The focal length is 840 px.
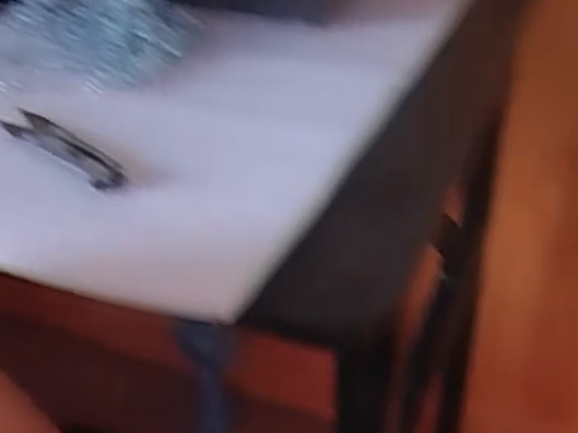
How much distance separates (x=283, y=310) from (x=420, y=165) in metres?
0.108

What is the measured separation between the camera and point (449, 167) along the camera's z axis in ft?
1.325

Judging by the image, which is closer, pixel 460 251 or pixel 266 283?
pixel 266 283

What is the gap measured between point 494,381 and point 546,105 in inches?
19.13

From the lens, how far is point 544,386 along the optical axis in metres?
1.048

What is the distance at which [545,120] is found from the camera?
1.357m

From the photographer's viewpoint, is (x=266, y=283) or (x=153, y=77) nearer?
(x=266, y=283)

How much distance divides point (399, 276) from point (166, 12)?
263mm

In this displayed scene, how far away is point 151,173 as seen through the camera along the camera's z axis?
1.373ft

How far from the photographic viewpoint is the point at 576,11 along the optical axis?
1120 mm

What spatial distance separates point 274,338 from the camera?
0.362 metres

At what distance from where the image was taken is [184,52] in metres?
0.505

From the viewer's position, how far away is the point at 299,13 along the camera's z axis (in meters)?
0.544

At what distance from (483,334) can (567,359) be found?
0.343ft

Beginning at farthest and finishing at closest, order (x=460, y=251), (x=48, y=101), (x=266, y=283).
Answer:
1. (x=460, y=251)
2. (x=48, y=101)
3. (x=266, y=283)

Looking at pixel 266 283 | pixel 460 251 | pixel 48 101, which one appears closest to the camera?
pixel 266 283

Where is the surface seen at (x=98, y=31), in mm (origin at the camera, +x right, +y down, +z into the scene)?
(-116, -114, 517)

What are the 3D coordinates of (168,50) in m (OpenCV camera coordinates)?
(-0.072, -0.099, 0.504)

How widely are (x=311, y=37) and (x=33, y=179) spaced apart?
20.5 cm

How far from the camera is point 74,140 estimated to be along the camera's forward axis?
1.441ft

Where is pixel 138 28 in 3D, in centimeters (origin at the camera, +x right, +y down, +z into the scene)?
(-9.0, -11.3, 50.6)

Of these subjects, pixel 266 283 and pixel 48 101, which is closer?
pixel 266 283
